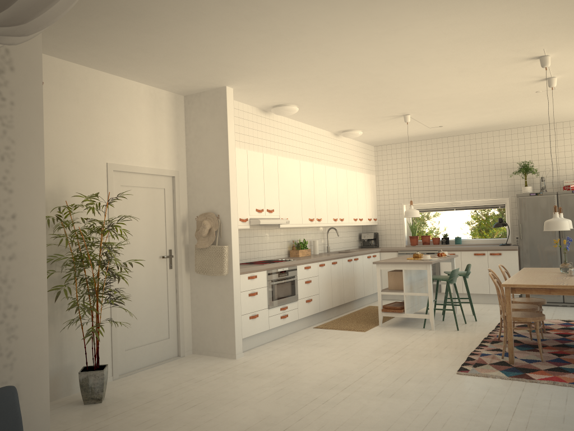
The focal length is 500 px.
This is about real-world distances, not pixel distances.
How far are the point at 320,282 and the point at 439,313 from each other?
192 centimetres

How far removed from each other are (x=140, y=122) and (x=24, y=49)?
2870mm

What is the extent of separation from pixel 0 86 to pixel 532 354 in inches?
193

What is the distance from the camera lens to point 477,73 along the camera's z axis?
525 cm

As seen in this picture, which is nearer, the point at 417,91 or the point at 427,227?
the point at 417,91

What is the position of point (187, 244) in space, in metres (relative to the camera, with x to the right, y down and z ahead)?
(-1.11, 0.37, 5.57)

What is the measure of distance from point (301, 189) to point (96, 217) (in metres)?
3.26

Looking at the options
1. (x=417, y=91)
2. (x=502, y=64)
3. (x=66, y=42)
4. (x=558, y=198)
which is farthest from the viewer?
(x=558, y=198)

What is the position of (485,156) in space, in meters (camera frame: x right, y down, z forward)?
(3.44, -0.95, 8.64)

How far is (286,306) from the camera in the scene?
6.21 meters

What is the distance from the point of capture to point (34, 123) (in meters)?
2.25

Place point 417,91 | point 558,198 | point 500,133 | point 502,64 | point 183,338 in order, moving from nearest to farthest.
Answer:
point 502,64, point 183,338, point 417,91, point 558,198, point 500,133

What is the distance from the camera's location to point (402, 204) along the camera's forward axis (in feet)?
30.8

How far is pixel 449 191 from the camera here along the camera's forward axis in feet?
29.4

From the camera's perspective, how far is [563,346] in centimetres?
517

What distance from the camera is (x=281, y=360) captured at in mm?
5118

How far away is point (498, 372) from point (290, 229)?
3.78 metres

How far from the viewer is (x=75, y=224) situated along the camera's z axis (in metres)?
4.37

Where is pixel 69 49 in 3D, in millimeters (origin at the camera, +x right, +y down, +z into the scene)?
(-1805, -1347, 4120)

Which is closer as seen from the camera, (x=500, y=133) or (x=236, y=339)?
(x=236, y=339)

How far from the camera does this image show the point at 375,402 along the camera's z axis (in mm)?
3764

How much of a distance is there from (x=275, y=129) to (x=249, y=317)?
2.55 m

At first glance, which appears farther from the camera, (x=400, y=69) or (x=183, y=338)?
(x=183, y=338)
